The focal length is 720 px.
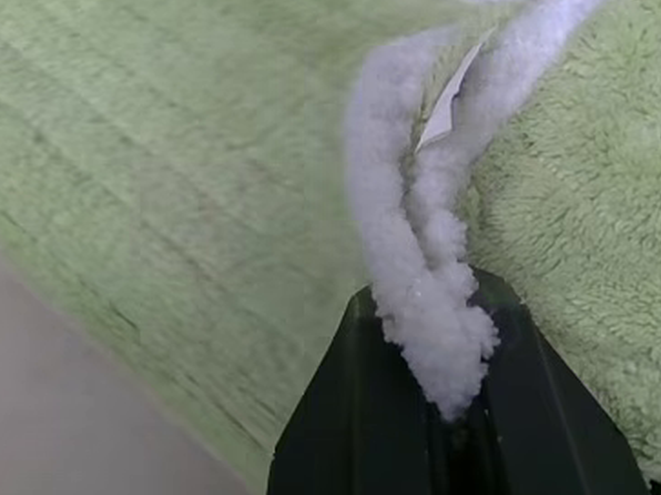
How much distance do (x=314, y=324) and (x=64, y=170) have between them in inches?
1.99

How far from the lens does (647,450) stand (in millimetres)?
79

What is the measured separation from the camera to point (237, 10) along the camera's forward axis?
0.131 m

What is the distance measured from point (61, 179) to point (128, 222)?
15 millimetres

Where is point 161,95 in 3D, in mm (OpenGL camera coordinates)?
(-28, 26, -122)

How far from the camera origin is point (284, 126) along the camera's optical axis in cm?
11.5

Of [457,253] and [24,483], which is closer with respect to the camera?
[457,253]

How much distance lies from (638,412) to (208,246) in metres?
0.063

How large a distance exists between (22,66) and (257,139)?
4.7 cm

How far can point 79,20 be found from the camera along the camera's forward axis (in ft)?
0.432

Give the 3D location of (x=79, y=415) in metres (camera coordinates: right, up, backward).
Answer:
(-0.038, -0.026, -0.110)

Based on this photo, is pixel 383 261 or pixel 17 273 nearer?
pixel 383 261

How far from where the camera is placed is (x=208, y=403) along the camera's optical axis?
101 millimetres

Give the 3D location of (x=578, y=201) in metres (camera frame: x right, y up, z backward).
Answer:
(0.033, 0.006, -0.095)

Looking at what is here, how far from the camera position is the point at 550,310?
0.293 ft

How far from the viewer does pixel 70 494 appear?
107 mm

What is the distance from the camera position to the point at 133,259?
11.0 centimetres

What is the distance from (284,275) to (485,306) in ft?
0.130

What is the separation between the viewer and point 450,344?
0.066 m

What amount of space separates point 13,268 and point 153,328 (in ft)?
0.099
